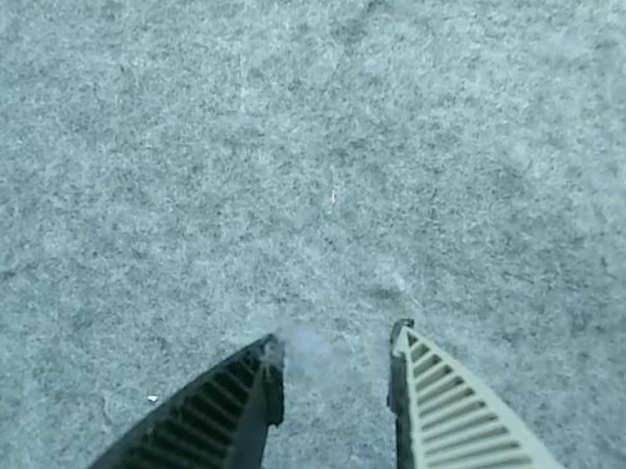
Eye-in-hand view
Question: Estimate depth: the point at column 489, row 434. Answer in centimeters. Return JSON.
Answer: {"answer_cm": 9.0}

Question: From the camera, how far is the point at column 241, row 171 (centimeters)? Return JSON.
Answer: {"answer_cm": 17.5}

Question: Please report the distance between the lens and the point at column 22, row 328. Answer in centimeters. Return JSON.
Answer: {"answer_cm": 17.3}

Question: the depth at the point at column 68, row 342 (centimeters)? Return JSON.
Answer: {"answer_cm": 17.0}

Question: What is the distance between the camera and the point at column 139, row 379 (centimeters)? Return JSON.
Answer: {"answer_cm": 16.4}

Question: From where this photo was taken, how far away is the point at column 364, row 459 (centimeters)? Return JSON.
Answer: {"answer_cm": 15.0}

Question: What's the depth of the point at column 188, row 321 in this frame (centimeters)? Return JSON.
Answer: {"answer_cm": 16.5}

